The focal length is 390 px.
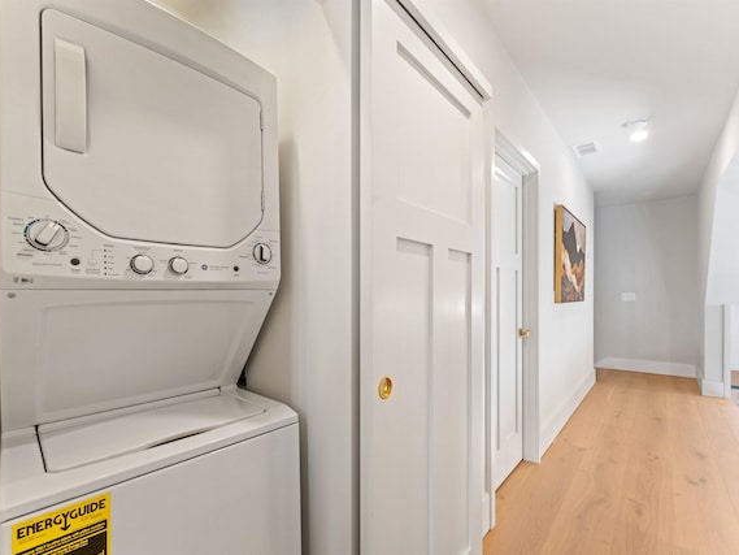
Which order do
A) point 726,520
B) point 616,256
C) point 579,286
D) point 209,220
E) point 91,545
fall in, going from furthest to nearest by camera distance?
point 616,256 > point 579,286 > point 726,520 > point 209,220 > point 91,545

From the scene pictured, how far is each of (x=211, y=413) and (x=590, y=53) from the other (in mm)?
2484

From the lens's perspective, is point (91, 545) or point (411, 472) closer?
point (91, 545)

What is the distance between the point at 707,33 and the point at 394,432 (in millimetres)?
2446

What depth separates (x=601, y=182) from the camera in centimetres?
450

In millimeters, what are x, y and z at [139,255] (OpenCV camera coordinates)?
(-450, -43, 763)

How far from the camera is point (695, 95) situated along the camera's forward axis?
101 inches

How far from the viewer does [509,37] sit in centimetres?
200

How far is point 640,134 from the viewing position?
3.10 meters

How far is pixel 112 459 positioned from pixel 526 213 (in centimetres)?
251

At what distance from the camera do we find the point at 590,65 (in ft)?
7.32

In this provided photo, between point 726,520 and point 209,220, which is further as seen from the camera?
point 726,520

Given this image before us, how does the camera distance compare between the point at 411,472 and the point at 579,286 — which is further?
the point at 579,286

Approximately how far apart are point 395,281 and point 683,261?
5813mm

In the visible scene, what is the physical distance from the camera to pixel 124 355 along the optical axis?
2.81 feet

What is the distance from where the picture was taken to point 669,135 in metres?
3.18

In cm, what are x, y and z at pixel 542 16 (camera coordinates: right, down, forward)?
(80, -122, 184)

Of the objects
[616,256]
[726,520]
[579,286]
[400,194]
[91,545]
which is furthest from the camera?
[616,256]

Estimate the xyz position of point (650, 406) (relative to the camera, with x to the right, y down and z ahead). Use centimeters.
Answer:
(270, 124, 382)

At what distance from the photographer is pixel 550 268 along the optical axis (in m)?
2.95

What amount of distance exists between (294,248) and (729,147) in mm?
3375

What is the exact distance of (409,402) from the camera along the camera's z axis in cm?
110

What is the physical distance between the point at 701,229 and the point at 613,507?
3850 millimetres
